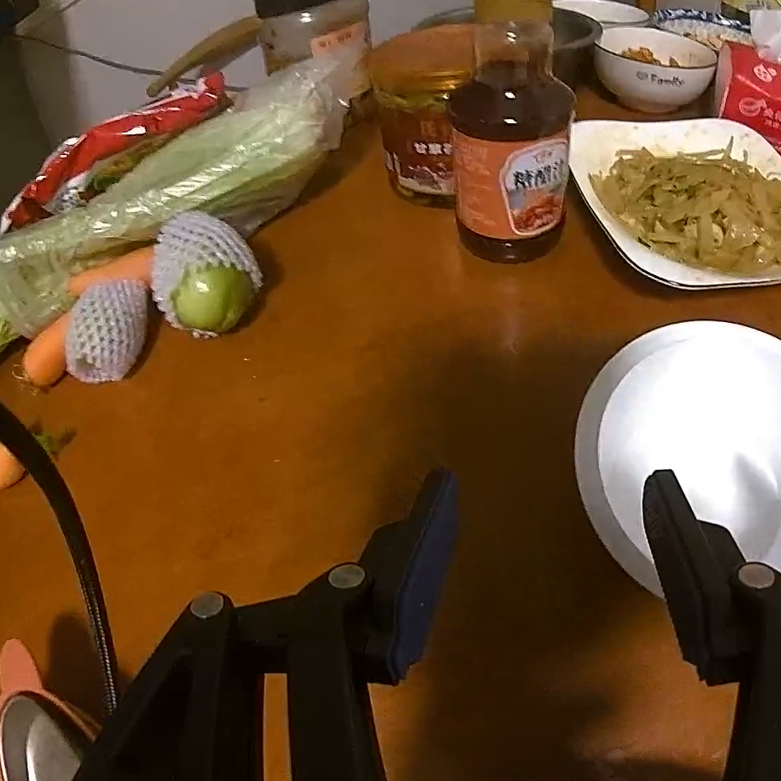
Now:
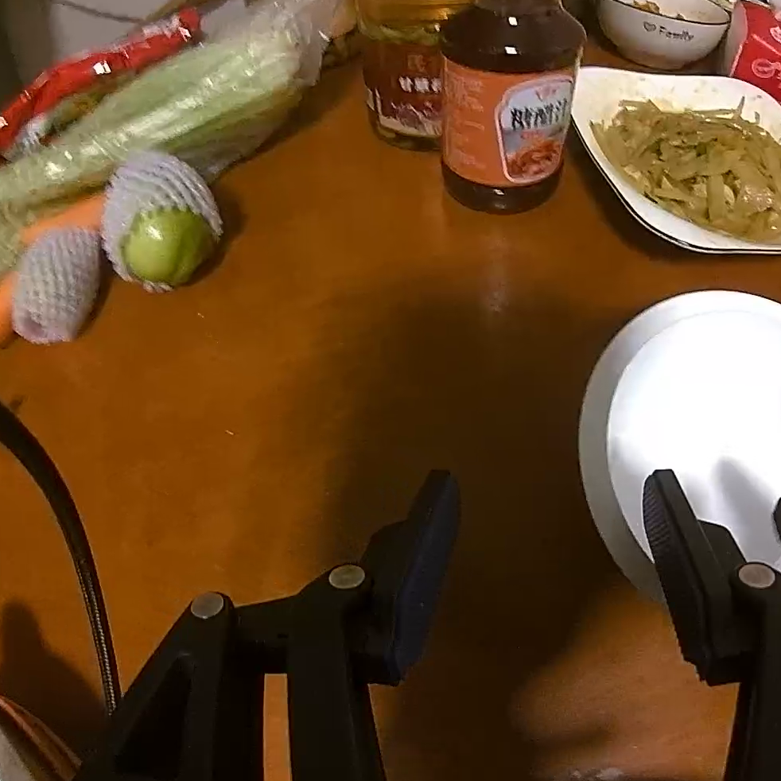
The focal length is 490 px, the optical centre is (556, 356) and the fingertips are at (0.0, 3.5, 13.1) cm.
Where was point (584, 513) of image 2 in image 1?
[585, 521]
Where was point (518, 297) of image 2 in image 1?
[528, 336]
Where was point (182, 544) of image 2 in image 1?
[232, 559]
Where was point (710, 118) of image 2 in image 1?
[701, 160]
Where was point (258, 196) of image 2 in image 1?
[292, 250]
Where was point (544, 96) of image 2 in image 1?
[541, 159]
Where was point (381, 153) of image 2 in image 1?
[401, 209]
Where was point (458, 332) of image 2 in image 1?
[475, 368]
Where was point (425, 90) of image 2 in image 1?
[438, 153]
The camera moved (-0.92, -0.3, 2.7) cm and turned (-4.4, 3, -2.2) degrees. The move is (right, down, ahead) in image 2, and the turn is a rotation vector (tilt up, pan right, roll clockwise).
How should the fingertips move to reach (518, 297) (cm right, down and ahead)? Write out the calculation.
Match in image 1: (528, 336)
Lens distortion: small
With the camera's turn undone = (528, 336) rotated by (4.4, -3, 2.2) degrees = (503, 296)
Shift in x = 503 − 518 = -15 px
Pixels from centre = 503 − 556 = -53 px
Depth = (focal length × move right − pixels from centre × move ahead) ÷ shift = (490 × (-0.92) − (-53) × 2.7) ÷ (-15) = (-450.8 − (-143.1)) ÷ (-15) = -307.7 ÷ (-15) = 20.5 cm
Right of the camera = (x − centre x) × depth ÷ focal length = (518 − 556) × 20.5 ÷ 490 = -1.6 cm
Down from the camera = (y − centre y) × depth ÷ focal length = (297 − 356) × 20.5 ÷ 490 = -2.5 cm
Offset = (right, down, depth) − fingertips = (-1.6, -2.5, 20.5) − (0.0, 3.5, 13.1) = (-1.6, -6.0, 7.4) cm
Between the fingers? no
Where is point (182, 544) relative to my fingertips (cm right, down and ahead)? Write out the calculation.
Match in image 1: (232, 559)
Lens distortion: too large to triangulate
Estimated depth ≈ 13.2 cm
Right of the camera ≈ -13.9 cm
Down from the camera ≈ 7.0 cm
Offset = (right, down, depth) − fingertips = (-13.9, 7.0, 13.2) − (0.0, 3.5, 13.1) = (-13.9, 3.5, 0.1) cm
Between the fingers? no
